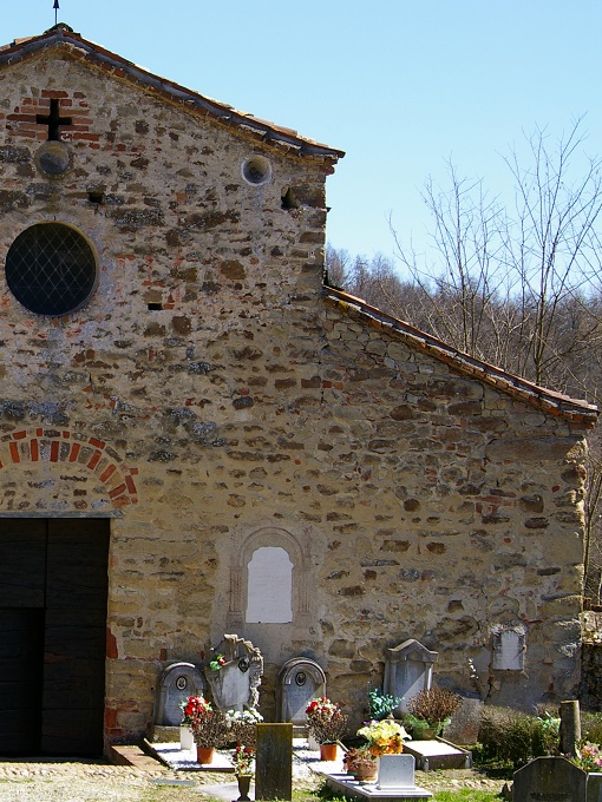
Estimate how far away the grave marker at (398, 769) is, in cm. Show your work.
Edges: (378, 772), (414, 772)
Physical size across the line of sight ≈ 37.5 cm
Apparent size = 414 - 378 = 36 px
Focal length ≈ 2510 px
Distance = focal length * physical size / apparent size = 2510 * 37.5 / 36 = 2614.6 cm
